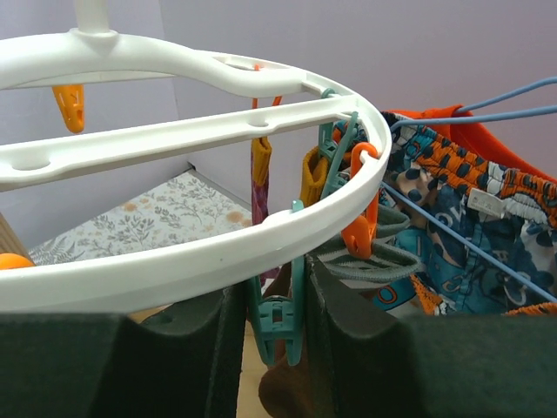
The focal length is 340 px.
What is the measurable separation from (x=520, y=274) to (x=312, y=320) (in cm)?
20.1

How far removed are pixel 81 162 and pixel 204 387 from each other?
0.106 metres

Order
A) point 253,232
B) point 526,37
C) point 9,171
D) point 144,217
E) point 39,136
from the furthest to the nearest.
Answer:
point 144,217 → point 39,136 → point 526,37 → point 9,171 → point 253,232

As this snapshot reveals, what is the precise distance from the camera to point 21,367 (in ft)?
0.101

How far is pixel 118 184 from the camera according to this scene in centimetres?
86.1

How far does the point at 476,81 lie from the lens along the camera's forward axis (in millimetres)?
428

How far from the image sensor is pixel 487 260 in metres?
0.258

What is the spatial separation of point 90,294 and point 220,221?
28.55 inches

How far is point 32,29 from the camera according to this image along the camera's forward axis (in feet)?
1.947

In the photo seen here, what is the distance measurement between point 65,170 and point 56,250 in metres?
0.711

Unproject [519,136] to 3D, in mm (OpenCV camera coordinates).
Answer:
(296, -94, 416)

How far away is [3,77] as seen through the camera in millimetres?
152

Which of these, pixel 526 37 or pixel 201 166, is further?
pixel 201 166

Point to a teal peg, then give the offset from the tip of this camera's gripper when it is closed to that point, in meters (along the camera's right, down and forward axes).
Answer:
(280, 329), offset (0.002, 0.020, -0.033)

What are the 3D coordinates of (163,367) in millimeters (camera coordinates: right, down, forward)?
(-16, 21, 47)

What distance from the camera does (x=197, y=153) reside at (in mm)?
940

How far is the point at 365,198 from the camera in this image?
13.1 centimetres

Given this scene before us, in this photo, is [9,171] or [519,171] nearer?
[9,171]
